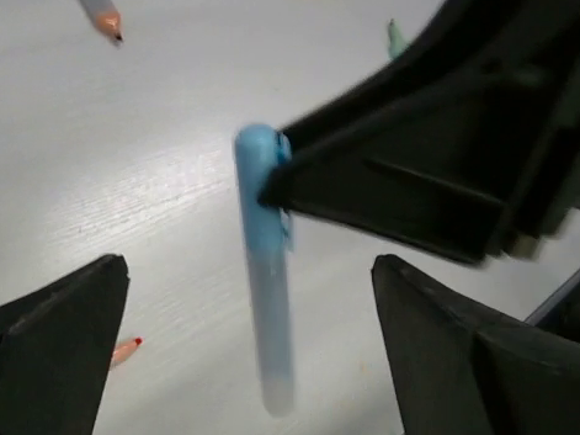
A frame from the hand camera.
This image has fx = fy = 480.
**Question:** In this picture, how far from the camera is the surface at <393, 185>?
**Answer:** 16.4 cm

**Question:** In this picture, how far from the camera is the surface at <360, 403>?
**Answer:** 43.2 cm

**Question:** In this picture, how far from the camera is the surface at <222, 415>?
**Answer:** 37.8 cm

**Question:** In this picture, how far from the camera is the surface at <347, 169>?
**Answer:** 16.0 cm

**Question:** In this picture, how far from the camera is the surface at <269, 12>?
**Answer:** 53.6 cm

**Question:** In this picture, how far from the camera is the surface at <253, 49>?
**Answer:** 50.9 cm

